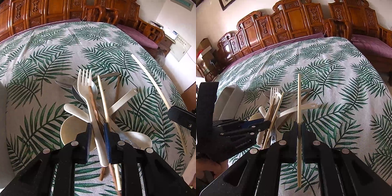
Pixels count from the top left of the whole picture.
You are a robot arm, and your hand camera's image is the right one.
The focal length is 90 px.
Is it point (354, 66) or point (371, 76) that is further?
point (354, 66)

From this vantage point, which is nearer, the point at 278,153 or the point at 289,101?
the point at 278,153

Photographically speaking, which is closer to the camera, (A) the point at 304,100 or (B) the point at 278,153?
(B) the point at 278,153

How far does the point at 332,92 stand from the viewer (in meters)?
0.223

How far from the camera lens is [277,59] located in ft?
1.482

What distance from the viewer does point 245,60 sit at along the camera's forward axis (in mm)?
678

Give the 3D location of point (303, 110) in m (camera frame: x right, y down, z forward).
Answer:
(0.023, 0.029, 0.218)

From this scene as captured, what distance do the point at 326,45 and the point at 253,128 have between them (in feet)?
1.635

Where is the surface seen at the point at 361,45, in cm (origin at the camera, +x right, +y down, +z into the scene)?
(52.8, -43.2, 51.3)

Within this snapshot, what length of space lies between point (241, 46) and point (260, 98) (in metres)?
1.521

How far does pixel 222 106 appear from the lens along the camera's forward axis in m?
0.324

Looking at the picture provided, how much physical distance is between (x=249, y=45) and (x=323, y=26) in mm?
1129

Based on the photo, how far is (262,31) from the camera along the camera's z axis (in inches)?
41.10

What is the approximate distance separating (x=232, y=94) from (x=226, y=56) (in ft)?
5.989

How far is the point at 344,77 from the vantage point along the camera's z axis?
0.245 meters

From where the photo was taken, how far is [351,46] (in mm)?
367

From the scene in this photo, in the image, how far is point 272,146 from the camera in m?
0.073
